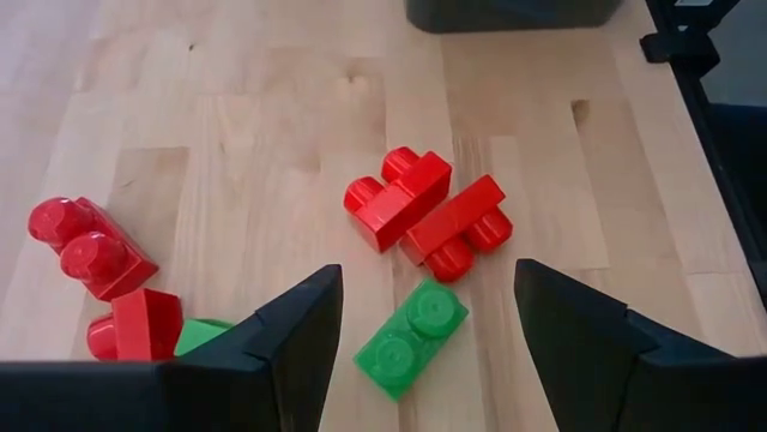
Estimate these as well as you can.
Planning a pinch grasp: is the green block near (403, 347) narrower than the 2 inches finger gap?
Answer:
yes
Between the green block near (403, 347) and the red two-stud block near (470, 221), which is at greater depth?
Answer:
the red two-stud block
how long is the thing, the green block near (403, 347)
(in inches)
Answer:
2.3 inches
